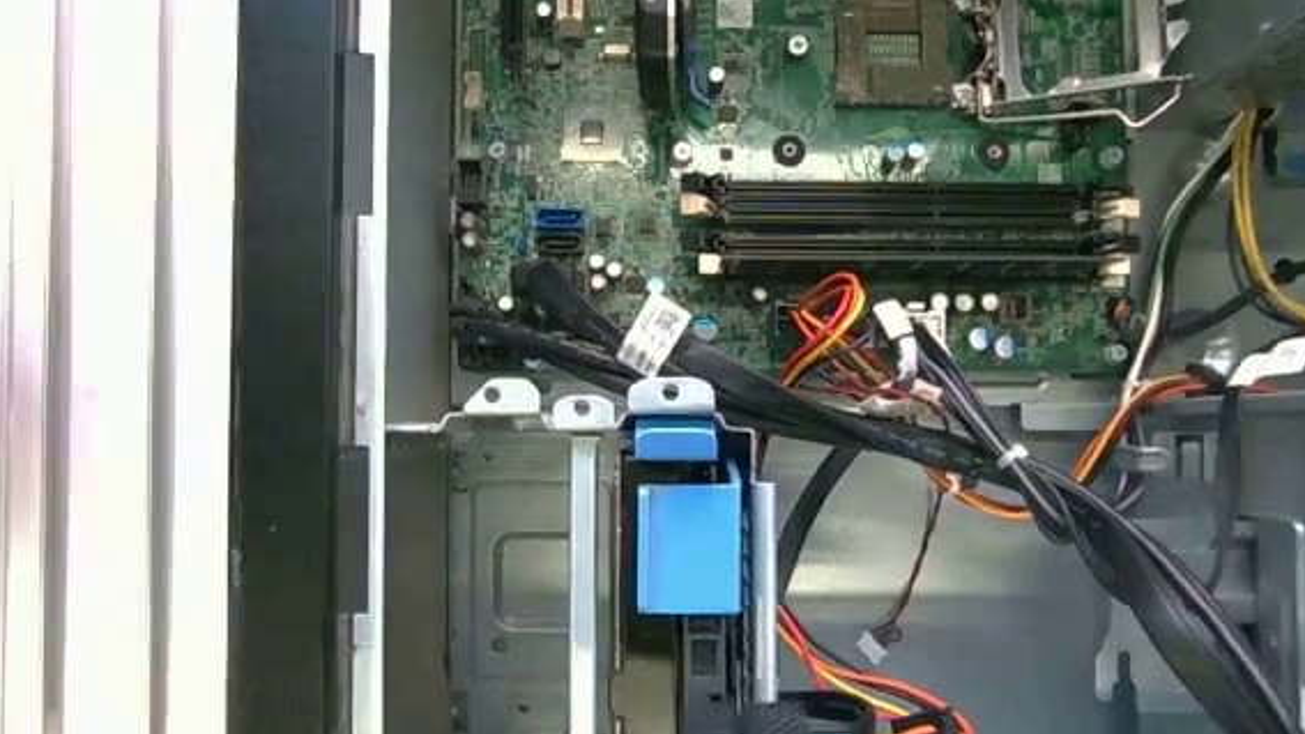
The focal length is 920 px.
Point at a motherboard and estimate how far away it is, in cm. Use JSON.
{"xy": [730, 33], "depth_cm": 33.2}
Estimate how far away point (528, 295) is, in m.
0.303
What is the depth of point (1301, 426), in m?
0.240
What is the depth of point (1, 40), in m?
0.344
